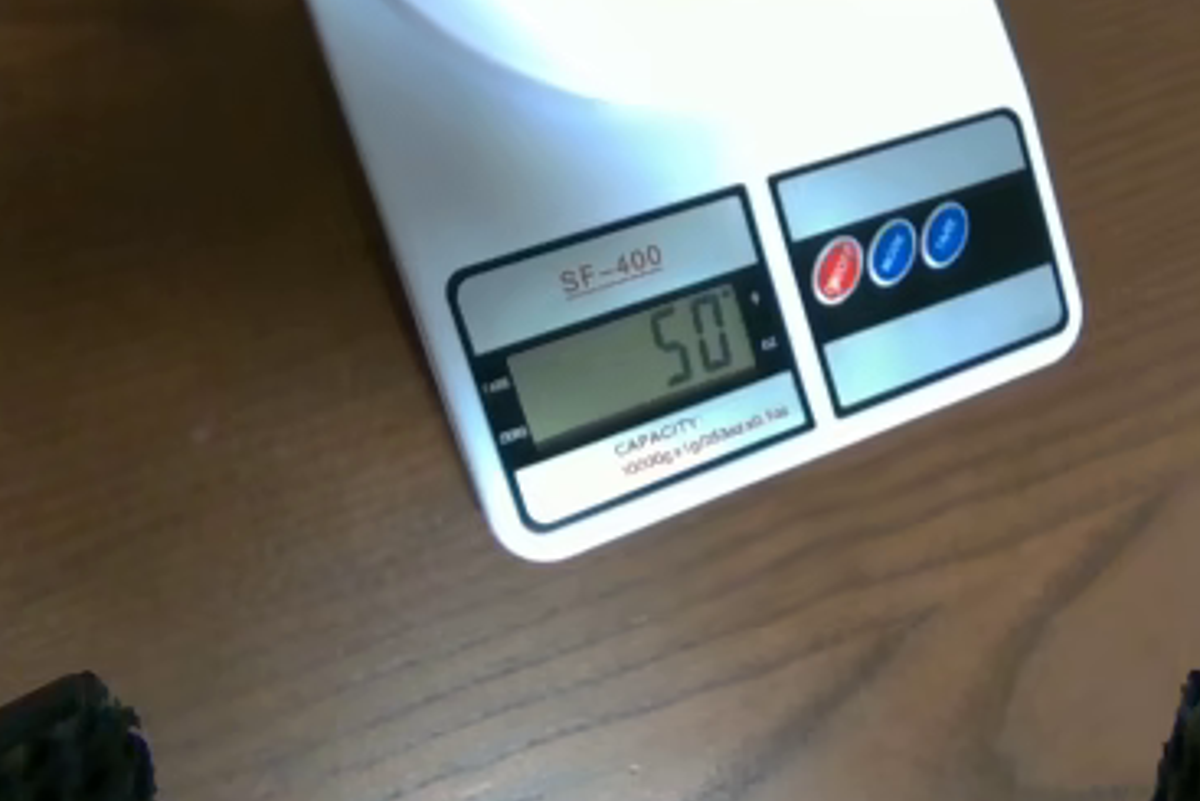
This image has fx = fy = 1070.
Edge to edge, how wide is the grey display? [centimeters] Round it. Answer in JSON.
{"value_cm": 2}
So how long's the grey display? [centimeters] Round it. Answer in JSON.
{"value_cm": 5}
